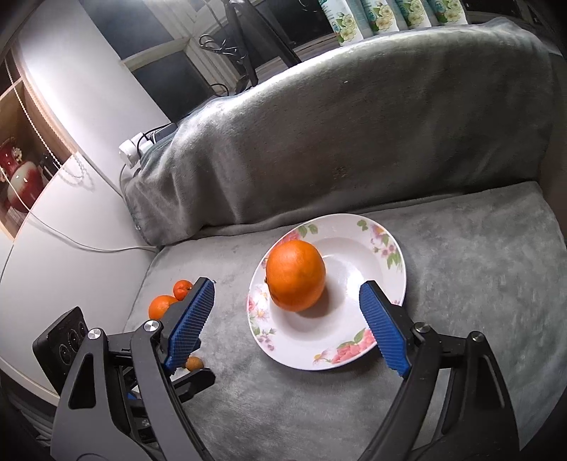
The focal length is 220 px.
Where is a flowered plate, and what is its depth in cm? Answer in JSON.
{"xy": [329, 335], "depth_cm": 19.5}
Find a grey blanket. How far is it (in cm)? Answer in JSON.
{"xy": [412, 114], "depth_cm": 17.0}
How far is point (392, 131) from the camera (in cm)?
19.3
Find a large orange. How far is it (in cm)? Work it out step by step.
Pixel: (294, 266)
Endpoints: (285, 242), (307, 308)
Span in pixels = √((307 − 285)² + (308 − 242)²) = 70 px
Actual span ≈ 6.7 cm
Distance = focal length × actual span ÷ span in pixels = 220 × 6.7 ÷ 70 = 21.1 cm
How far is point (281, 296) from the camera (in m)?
0.195
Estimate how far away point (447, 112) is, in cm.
15.1
